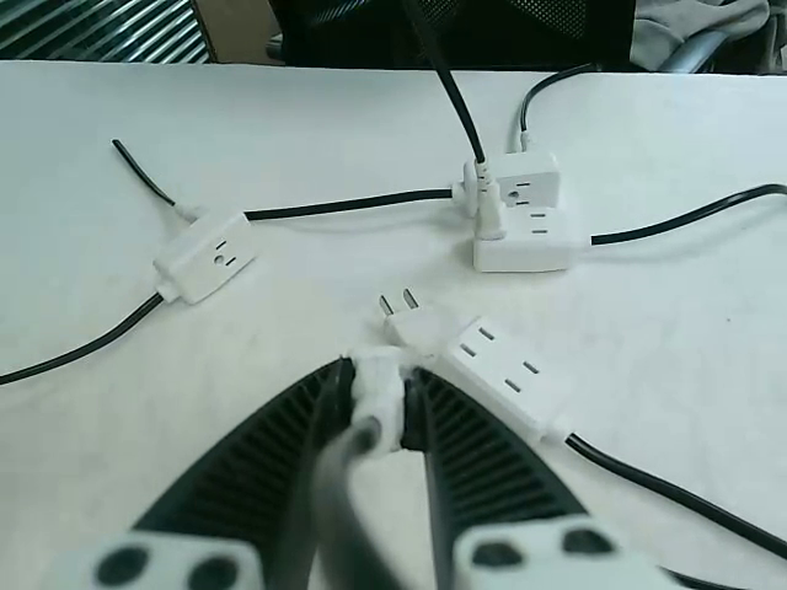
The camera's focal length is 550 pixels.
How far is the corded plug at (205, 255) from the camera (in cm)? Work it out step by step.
Real size ~ 5.5 cm
Edge pixels: (161, 293), (248, 220)
Size in pixels = sqrt((248 - 161)**2 + (293 - 220)**2) = 114 px
Depth = focal length * real size / size in pixels = 550 * 5.5 / 114 = 26.5 cm
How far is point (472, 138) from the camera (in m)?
0.23
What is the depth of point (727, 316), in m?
0.24
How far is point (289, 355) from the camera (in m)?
0.25
